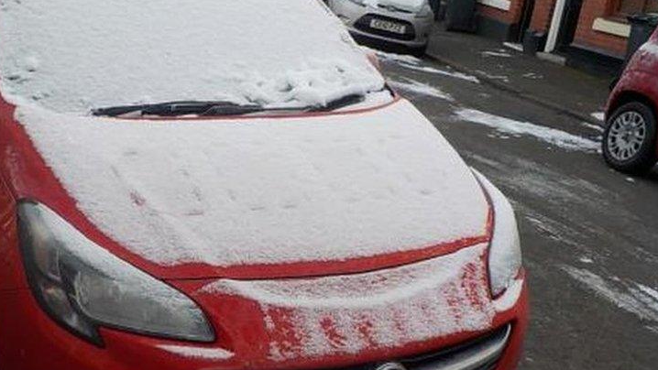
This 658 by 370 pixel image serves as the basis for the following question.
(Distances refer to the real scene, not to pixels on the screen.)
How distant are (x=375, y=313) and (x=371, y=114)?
43.8 inches

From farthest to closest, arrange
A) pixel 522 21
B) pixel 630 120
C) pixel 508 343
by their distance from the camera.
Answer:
pixel 522 21
pixel 630 120
pixel 508 343

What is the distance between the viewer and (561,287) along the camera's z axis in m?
4.58

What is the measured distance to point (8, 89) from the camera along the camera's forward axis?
2.59 metres

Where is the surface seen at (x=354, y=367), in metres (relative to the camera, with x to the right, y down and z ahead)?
(0.06, 0.46, 2.07)

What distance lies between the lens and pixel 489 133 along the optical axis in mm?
8565

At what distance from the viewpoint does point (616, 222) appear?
19.9ft

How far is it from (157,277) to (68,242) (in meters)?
0.25

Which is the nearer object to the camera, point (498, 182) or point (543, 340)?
point (543, 340)

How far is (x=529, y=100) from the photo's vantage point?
37.6 ft

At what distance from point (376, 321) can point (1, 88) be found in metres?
1.44

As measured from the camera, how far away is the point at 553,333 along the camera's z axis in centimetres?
399

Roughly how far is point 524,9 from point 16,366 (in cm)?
1683

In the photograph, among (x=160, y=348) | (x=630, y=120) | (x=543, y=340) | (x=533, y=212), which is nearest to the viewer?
(x=160, y=348)

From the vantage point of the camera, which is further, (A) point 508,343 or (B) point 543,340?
(B) point 543,340

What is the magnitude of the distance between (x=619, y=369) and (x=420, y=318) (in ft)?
6.43

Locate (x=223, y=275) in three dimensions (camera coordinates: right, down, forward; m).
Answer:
(-0.27, 0.23, 2.08)

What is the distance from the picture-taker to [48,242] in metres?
2.08

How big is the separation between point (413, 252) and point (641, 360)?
81.2 inches

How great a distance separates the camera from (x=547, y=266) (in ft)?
15.9

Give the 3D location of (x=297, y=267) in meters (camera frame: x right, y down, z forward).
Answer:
(-0.08, 0.22, 2.15)

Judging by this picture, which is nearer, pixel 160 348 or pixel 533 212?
pixel 160 348

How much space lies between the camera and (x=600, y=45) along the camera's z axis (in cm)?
1415
